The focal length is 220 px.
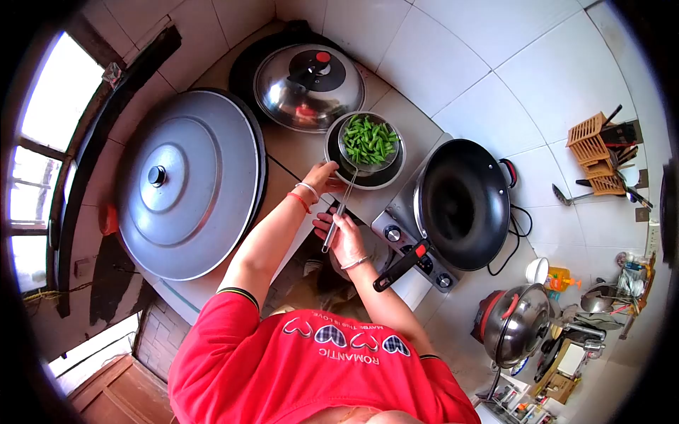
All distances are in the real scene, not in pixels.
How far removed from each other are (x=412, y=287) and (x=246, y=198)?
0.623m

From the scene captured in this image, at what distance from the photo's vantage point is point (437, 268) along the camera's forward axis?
572 mm

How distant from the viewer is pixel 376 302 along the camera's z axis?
1.391 ft

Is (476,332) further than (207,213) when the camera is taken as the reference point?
Yes

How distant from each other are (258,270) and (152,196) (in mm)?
361

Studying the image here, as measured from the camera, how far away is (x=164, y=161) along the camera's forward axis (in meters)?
0.394

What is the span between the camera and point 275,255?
0.401 m

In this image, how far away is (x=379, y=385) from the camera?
0.202 m

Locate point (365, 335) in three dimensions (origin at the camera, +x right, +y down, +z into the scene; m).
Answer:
(0.030, 0.192, 0.303)

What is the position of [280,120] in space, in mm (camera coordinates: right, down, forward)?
(-190, -270, 573)

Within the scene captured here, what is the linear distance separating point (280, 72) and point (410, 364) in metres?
0.716

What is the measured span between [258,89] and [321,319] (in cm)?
59.3

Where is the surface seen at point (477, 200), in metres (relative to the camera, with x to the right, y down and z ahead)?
(0.405, -0.038, 0.582)

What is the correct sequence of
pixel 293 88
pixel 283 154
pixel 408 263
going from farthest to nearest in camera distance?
pixel 283 154 → pixel 293 88 → pixel 408 263

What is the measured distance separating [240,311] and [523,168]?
80.6cm

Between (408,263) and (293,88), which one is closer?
(408,263)

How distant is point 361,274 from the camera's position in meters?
0.442

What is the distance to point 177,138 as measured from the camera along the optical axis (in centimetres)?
41.2

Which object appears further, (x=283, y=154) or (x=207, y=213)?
(x=283, y=154)

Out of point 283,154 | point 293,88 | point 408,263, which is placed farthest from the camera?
point 283,154

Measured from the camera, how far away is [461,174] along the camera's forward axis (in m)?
0.586

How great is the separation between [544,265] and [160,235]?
152.4cm

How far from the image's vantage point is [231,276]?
0.996 ft
